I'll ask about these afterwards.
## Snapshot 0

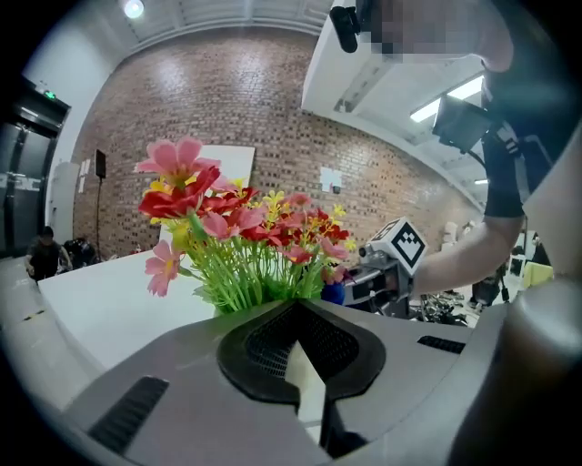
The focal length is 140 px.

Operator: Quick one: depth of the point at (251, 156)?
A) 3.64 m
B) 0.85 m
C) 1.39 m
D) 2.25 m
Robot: C)
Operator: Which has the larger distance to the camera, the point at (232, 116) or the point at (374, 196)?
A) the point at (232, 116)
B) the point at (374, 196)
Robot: B)
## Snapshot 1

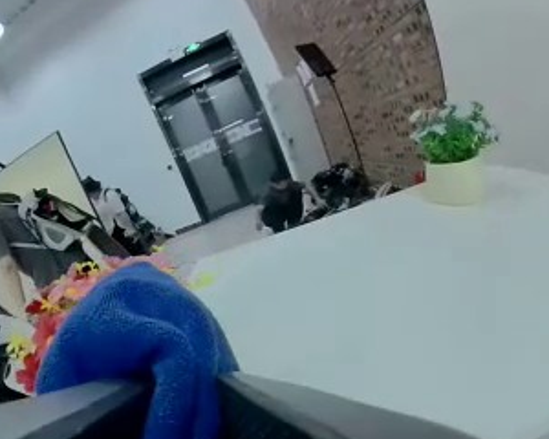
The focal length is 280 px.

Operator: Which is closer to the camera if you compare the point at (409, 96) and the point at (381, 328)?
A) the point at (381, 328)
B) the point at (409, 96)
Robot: A)
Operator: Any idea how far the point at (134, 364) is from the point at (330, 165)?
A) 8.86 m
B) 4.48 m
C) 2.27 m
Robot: B)
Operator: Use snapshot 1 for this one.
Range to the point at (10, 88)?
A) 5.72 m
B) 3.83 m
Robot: B)
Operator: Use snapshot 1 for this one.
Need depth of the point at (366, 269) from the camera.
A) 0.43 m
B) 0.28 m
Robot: A)
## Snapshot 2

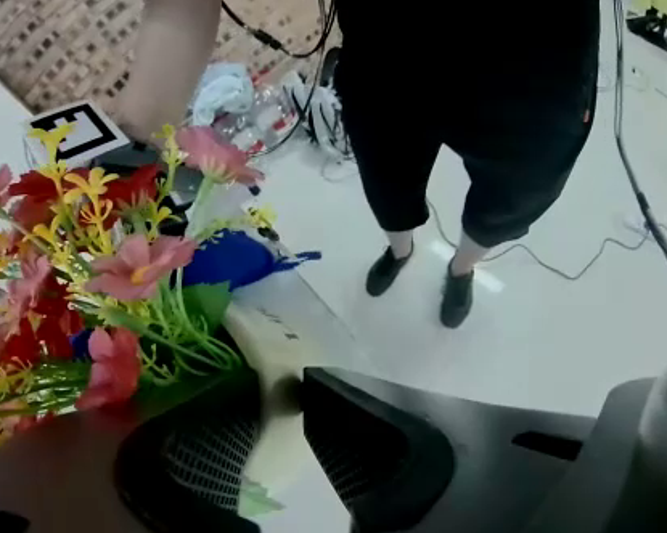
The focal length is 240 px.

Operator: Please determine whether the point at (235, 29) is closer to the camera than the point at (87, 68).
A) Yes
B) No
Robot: B)
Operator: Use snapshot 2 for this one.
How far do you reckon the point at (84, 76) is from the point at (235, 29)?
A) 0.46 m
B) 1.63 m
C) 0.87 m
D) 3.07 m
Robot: C)
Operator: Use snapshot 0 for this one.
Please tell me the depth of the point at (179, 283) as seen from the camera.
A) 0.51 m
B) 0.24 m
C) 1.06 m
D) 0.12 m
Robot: C)
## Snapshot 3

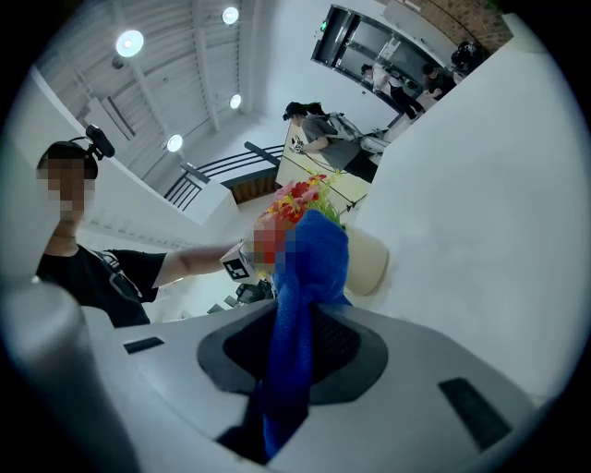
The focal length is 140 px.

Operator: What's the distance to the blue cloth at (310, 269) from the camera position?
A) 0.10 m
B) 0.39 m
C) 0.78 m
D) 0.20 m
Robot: A)
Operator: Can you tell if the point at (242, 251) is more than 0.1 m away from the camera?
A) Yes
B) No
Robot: A)
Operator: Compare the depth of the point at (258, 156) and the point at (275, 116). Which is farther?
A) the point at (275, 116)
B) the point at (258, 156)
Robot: A)
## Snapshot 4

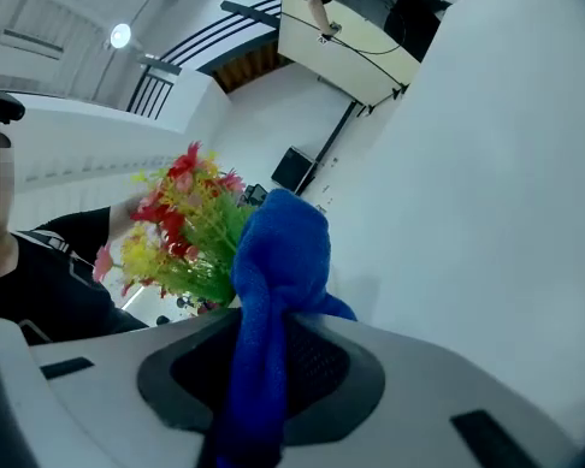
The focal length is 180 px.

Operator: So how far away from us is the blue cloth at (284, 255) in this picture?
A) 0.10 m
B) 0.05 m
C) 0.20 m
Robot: A)
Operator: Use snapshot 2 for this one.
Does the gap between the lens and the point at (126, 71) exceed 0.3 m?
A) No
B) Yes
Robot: B)
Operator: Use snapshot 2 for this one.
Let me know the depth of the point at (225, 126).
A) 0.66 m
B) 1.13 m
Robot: B)
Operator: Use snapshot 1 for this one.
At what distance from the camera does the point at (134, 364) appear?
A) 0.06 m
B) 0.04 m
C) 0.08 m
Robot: C)
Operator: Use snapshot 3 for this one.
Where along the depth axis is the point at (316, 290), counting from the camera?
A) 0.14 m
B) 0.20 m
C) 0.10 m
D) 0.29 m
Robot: C)
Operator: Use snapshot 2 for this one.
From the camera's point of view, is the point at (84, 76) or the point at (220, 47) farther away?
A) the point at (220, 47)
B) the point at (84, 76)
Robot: A)
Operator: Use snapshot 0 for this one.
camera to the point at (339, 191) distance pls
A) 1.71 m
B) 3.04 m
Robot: A)
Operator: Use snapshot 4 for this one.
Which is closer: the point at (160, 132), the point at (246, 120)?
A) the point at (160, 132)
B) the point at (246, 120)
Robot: A)
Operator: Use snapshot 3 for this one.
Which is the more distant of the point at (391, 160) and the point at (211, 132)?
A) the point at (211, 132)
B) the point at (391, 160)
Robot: A)
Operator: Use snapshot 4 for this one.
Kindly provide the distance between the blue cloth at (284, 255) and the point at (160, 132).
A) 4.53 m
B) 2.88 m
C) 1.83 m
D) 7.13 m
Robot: B)
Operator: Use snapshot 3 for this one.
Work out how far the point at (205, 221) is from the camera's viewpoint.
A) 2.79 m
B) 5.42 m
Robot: A)
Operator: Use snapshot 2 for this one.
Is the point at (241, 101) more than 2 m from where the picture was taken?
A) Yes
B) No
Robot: B)
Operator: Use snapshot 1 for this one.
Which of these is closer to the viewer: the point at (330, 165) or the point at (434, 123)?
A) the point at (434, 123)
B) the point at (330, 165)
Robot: A)
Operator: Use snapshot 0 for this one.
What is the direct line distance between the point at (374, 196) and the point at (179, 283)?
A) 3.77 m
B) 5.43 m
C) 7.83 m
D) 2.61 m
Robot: D)
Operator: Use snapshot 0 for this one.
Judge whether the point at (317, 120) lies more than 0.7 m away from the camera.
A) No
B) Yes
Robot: B)
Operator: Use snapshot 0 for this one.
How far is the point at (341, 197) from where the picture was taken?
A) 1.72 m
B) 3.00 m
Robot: A)
